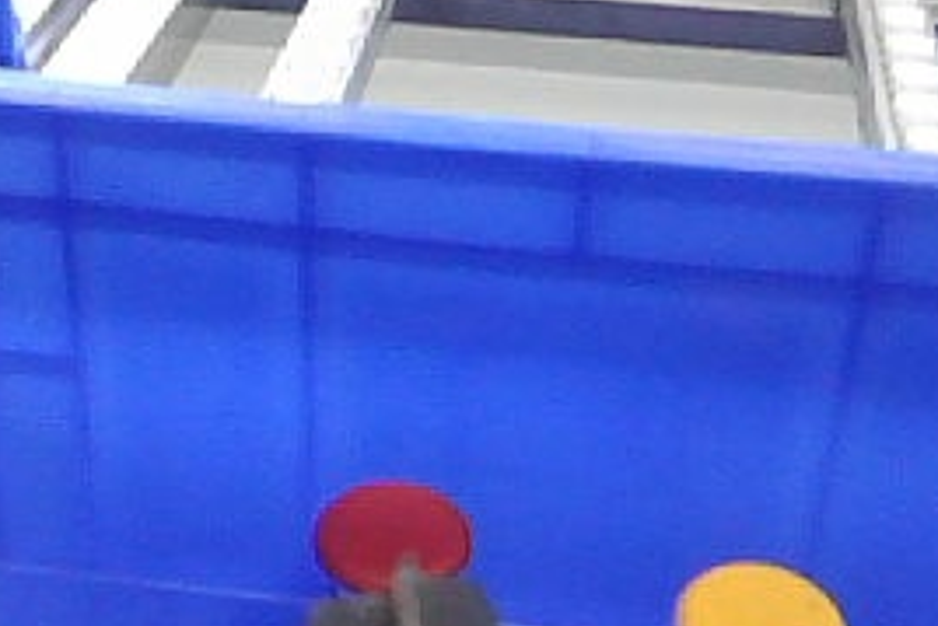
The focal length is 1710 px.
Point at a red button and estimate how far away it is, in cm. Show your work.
Pixel: (379, 526)
Edges: (316, 551), (463, 516)
Size in pixels = sqrt((463 - 316)^2 + (551 - 516)^2) = 151 px
Actual size ≈ 3.6 cm
Distance = focal length * actual size / size in pixels = 1710 * 3.6 / 151 = 40.8 cm
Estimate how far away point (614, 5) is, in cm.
96.9
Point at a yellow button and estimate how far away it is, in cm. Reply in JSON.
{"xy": [761, 624], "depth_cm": 38.3}
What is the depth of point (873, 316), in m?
0.413
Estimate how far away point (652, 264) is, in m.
0.415
